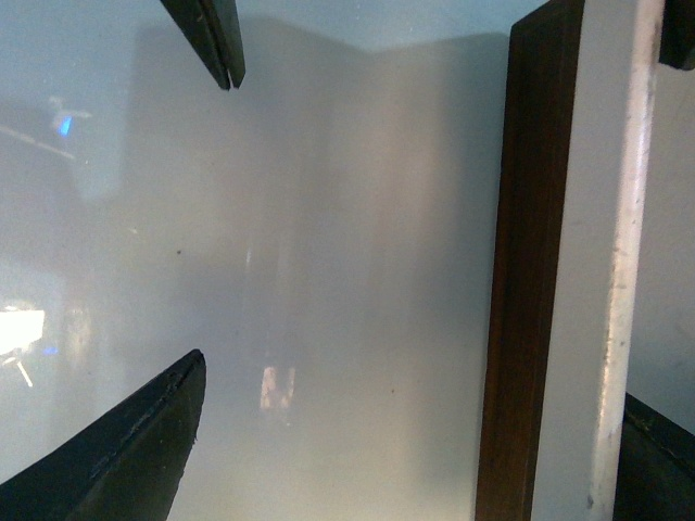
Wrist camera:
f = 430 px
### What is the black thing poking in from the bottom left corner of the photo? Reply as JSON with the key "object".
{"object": "gripper finger"}

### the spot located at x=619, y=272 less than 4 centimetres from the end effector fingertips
Nope.

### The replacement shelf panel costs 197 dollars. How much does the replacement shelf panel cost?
The replacement shelf panel costs 197 dollars.

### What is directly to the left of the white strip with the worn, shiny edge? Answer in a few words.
a dark brown strip

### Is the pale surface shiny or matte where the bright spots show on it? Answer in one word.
Shiny

